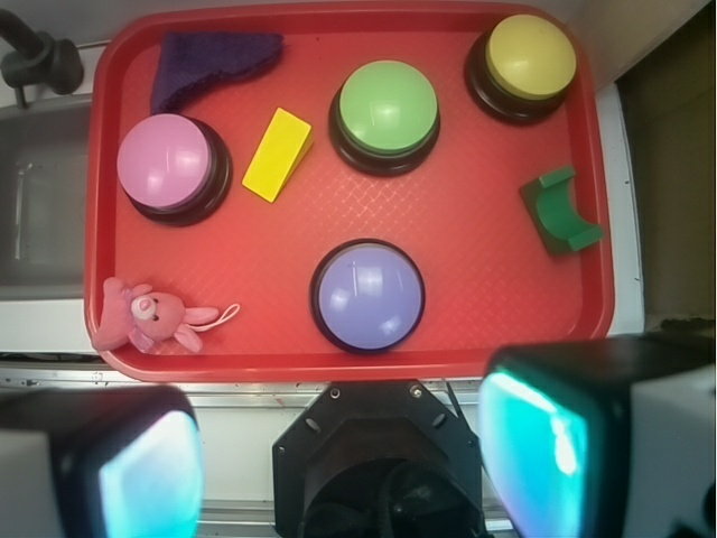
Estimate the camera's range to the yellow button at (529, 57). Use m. 0.262
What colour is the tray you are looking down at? The tray is red.
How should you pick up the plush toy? Grip its soft body gently.
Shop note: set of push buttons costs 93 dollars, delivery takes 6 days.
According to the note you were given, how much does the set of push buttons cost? 93 dollars.
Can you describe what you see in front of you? I see a tray holding four round push buttons with domed tops and dark bases. Around them are a small soft toy animal, a folded piece of cloth and a couple of toy blocks. A sink and tap are partly visible off to the left.
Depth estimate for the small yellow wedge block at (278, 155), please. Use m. 0.275
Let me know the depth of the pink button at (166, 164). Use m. 0.260
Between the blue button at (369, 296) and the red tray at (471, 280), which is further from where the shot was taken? red tray
